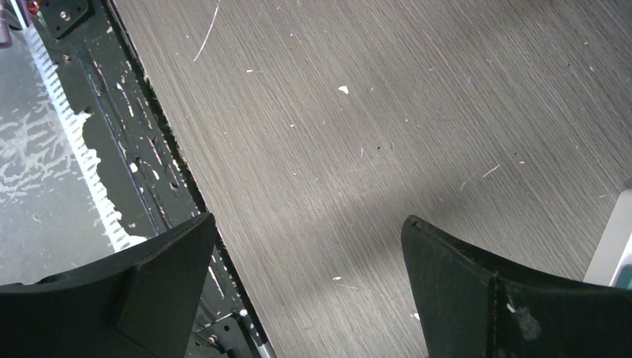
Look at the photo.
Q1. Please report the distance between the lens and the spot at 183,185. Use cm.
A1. 36.4 cm

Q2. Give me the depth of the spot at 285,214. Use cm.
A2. 33.0 cm

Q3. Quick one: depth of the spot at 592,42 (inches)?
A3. 10.2 in

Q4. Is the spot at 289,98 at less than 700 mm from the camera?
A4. Yes

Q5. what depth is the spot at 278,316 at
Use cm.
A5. 33.0 cm

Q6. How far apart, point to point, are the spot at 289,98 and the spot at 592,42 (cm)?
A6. 26.3 cm

